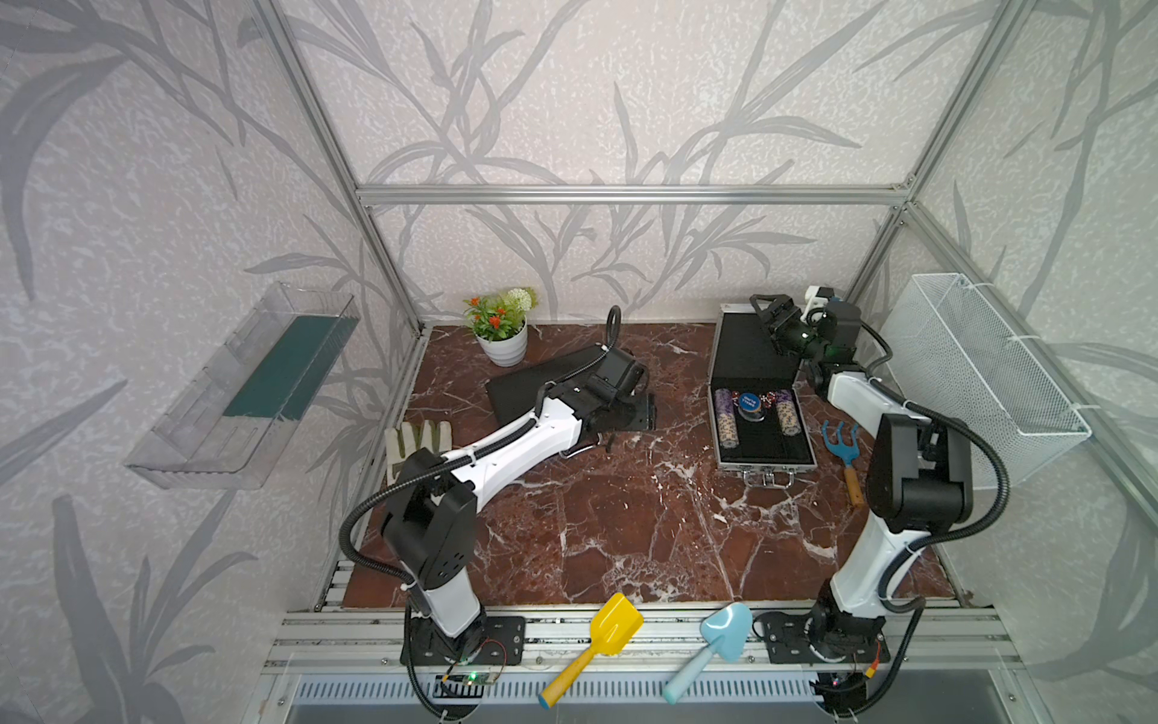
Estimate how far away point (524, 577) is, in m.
0.822
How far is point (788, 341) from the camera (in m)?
0.847
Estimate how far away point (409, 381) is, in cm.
114.1
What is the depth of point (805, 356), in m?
0.822
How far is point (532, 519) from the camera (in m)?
0.889
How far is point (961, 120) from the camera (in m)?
0.829
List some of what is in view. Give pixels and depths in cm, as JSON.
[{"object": "potted plant white pot", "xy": [499, 320], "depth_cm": 102.9}]
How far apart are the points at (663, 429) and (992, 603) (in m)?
0.661
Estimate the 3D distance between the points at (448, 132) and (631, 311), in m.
0.615
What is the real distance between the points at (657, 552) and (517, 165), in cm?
83.0
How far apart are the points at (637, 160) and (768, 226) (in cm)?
35.5
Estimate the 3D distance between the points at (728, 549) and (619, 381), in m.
0.436
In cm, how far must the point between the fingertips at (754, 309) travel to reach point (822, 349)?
20.3
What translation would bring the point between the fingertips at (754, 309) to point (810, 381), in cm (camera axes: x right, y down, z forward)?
3.8, 14.5, -17.5
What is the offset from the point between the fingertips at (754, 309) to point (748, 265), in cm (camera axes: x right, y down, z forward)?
5.0, -13.6, 20.0
